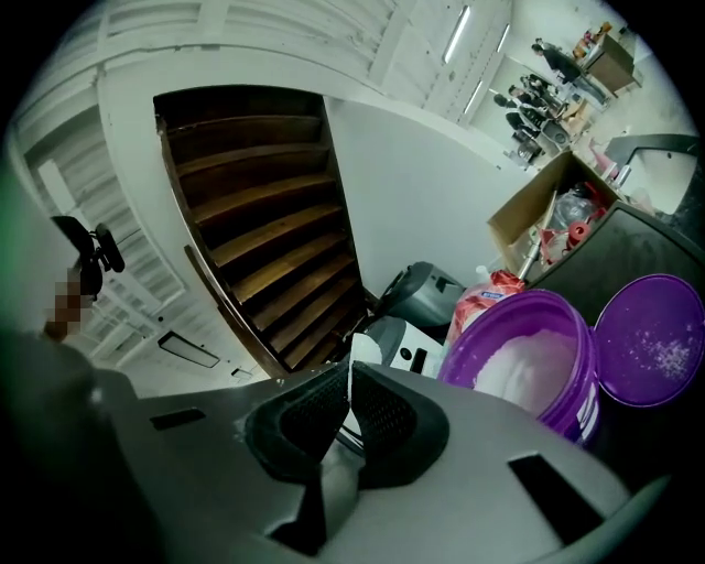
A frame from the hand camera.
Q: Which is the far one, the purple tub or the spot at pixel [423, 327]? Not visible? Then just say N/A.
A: the spot at pixel [423, 327]
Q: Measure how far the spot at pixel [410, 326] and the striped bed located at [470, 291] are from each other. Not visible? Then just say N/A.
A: N/A
